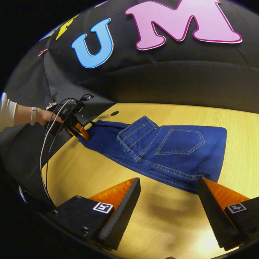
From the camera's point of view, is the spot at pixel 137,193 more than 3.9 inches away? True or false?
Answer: true
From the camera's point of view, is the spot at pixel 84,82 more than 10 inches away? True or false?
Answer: true
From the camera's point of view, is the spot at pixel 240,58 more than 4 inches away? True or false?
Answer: true
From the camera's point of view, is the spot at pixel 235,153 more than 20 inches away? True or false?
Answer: false
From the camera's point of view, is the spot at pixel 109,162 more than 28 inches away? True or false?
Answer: false
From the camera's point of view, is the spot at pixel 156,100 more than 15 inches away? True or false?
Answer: true
